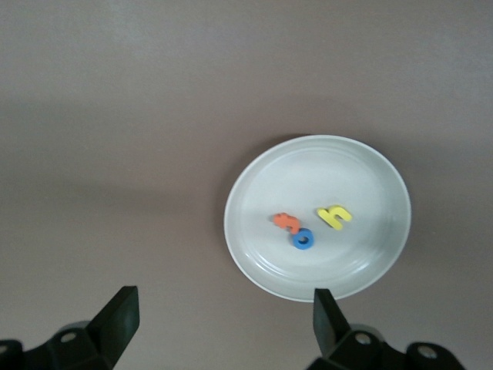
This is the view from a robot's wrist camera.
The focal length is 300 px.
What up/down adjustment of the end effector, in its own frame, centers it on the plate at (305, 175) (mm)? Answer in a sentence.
The end-effector-frame vertical offset from the gripper line to the plate at (305, 175) comes out to 53 millimeters up.

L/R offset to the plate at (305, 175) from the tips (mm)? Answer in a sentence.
The lateral shift required before the jaws line up with the plate at (305, 175) is 74 millimeters right.

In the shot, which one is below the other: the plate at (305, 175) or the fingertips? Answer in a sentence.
In the shot, the fingertips are below the plate at (305, 175).

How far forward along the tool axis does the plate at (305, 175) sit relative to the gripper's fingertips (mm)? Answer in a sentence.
The along-axis distance from the fingertips to the plate at (305, 175) works out to 164 millimeters.

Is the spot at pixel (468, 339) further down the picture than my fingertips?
Yes.

